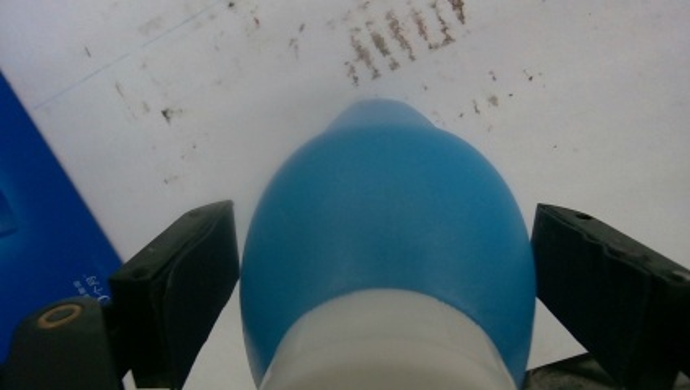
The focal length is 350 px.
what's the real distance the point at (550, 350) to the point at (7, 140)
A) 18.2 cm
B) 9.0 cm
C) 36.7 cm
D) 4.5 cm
C) 36.7 cm

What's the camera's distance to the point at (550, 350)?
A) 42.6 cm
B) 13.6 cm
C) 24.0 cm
C) 24.0 cm

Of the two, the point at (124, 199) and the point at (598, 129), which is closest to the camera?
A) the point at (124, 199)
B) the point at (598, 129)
B) the point at (598, 129)

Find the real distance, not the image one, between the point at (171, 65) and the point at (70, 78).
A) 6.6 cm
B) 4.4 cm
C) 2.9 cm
A) 6.6 cm

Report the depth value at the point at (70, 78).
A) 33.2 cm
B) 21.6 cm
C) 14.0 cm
B) 21.6 cm

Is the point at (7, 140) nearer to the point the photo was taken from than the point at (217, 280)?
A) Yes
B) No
B) No

